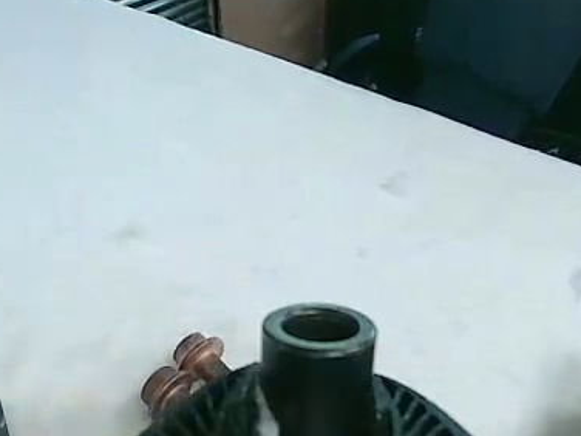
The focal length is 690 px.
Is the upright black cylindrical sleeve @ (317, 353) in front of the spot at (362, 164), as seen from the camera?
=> Yes.
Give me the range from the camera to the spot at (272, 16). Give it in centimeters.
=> Approximately 142.2 centimetres.
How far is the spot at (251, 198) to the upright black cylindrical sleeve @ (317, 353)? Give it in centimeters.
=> Approximately 25.3 centimetres.
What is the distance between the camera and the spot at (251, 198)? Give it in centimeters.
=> Approximately 36.6 centimetres.
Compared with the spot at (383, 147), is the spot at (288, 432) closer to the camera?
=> Yes.
